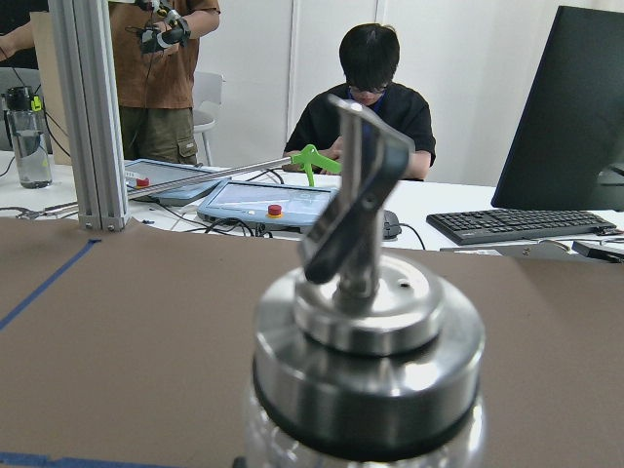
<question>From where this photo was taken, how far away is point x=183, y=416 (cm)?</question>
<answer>approximately 36.5 cm</answer>
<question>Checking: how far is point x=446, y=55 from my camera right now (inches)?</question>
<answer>approximately 91.7 in</answer>
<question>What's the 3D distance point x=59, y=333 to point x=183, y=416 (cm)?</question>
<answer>approximately 17.6 cm</answer>
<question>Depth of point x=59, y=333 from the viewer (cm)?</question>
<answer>approximately 44.8 cm</answer>
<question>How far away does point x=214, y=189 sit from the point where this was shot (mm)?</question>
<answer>approximately 1075 mm</answer>
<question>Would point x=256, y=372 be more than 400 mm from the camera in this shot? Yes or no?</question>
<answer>no</answer>
